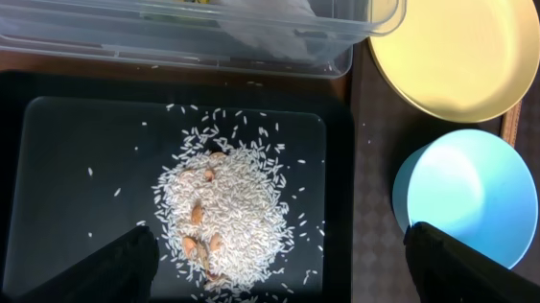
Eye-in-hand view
how should the end effector move to reach the yellow plate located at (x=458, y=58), relative to itself
right by 7.2in, up by 0.0in, forward by 9.6in
